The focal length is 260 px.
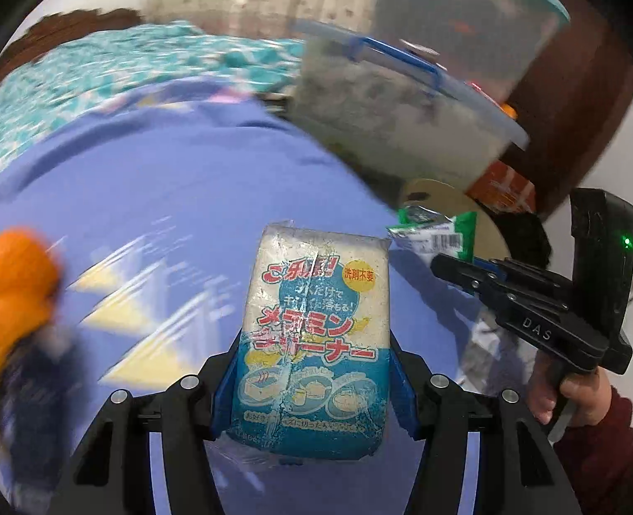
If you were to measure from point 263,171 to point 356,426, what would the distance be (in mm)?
248

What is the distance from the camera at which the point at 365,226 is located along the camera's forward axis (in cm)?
24.2

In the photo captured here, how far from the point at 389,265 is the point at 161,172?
0.820ft

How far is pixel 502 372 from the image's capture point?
0.184m

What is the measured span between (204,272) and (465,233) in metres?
0.193

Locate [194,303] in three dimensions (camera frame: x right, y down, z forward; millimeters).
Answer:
(-82, 30, 155)

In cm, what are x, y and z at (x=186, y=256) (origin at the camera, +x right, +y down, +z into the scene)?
(-9.8, -0.2, 17.6)

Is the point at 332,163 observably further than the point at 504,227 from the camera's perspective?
No

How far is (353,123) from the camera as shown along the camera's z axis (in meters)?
0.420

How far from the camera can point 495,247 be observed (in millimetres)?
363

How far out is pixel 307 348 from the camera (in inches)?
3.45

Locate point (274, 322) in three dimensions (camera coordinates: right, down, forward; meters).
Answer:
(-0.016, 0.024, 0.093)

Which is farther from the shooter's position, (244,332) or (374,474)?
(374,474)

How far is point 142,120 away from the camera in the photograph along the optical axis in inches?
10.69

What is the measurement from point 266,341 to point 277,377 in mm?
14

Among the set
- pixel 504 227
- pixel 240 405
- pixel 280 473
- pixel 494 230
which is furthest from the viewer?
pixel 504 227

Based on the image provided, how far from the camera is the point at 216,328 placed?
149mm

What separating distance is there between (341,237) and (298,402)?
0.072m

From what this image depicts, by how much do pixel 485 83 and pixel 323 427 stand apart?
0.520 metres

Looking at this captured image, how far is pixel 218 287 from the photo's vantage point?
16.8cm

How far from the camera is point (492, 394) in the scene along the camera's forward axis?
0.546 ft

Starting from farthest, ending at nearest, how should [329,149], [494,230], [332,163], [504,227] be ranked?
1. [504,227]
2. [329,149]
3. [494,230]
4. [332,163]

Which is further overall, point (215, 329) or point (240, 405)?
point (215, 329)
